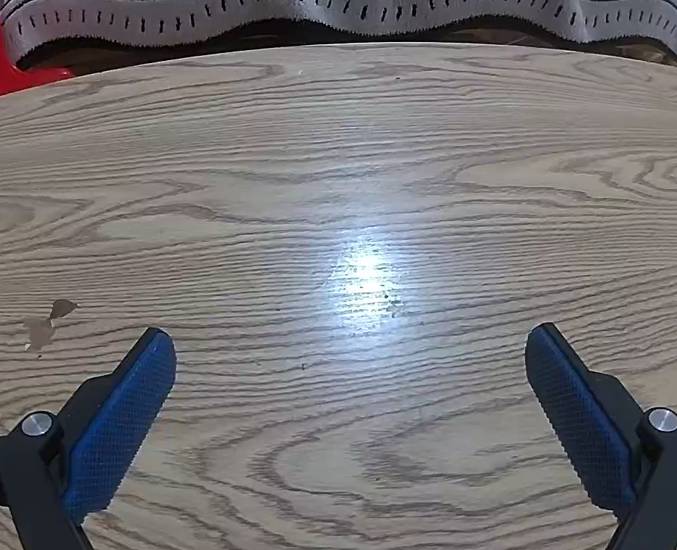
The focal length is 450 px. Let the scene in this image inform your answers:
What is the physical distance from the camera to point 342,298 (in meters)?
0.244

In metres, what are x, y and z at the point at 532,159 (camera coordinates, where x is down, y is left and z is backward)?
(-0.083, -0.147, -0.307)

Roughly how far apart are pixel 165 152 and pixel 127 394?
0.265 metres

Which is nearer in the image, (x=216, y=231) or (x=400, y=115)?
(x=216, y=231)

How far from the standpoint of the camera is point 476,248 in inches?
10.33

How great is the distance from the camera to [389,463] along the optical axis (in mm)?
195

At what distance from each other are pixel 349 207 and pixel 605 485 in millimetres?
233

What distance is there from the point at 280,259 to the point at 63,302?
0.457 feet

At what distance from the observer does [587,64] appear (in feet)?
1.307

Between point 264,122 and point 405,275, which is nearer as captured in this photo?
point 405,275

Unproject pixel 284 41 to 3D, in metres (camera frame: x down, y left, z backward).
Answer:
(-0.411, 0.098, -0.715)

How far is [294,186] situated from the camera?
291mm

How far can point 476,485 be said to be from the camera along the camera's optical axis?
0.613ft

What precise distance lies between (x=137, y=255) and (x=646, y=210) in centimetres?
36.0

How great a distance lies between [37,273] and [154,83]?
217mm

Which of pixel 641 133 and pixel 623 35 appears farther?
pixel 623 35

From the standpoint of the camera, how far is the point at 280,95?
1.148 feet

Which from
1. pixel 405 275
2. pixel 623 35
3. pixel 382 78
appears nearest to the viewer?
pixel 405 275

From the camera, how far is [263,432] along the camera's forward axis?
0.667 feet

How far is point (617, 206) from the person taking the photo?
11.08 inches

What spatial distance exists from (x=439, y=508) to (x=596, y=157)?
0.288 m

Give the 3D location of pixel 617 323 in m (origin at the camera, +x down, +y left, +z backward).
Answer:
(0.035, -0.166, -0.230)

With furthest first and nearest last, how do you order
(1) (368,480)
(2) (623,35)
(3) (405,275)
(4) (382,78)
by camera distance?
(2) (623,35) > (4) (382,78) > (3) (405,275) > (1) (368,480)
